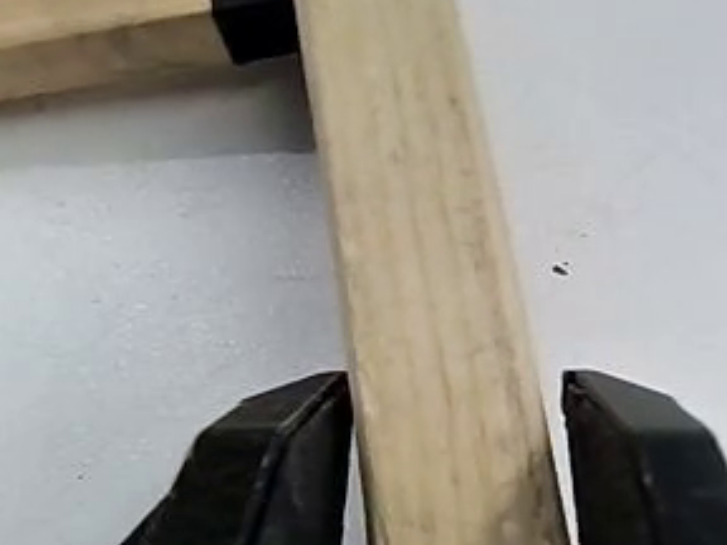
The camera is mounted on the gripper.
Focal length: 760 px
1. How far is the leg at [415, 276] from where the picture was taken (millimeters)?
Roughly 97 mm from the viewpoint.
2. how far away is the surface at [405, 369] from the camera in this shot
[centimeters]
About 9.1 cm.
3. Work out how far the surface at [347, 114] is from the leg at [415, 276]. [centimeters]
I'd say 2.6 cm.
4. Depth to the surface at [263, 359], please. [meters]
About 0.116 m from the camera.
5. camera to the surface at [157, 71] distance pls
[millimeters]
Maybe 128 mm.
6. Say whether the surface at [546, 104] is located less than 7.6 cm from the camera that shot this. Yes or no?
no
